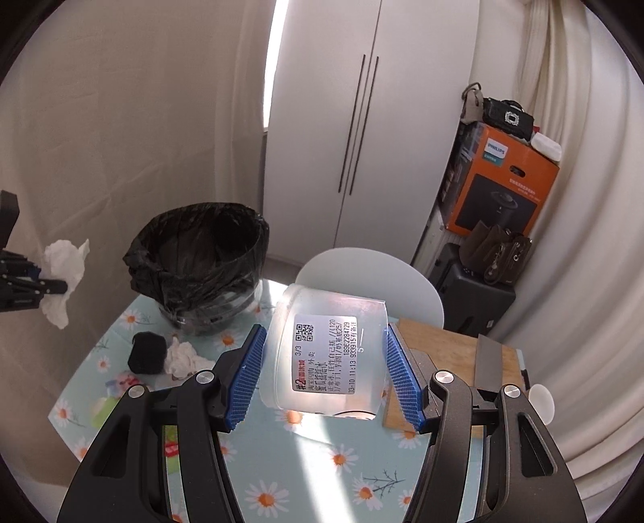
- Which object, the brown handbag at (495, 254) or the white chair at (370, 278), has more distance to the camera? Tell me briefly.
- My answer is the brown handbag.
- Please determine how far apart the orange appliance box at (499, 189) and the white chair at (370, 278) are. Tell me briefly.
- approx 76.5 centimeters
- Estimate how far the spot at pixel (134, 176) lies from the brown handbag at (495, 254) in the physical scene. Tell me briefly.
- roughly 129.8 centimeters
- I'm trying to figure out if the spot at pixel (323, 218) or the orange appliance box at (499, 189) is closer to the camera. Which? Tell me briefly.
- The orange appliance box at (499, 189) is closer to the camera.
- How far does the spot at pixel (134, 176) lie from the point of view of this shot? Tell me briefly.
- Estimated at 54.6 centimeters.
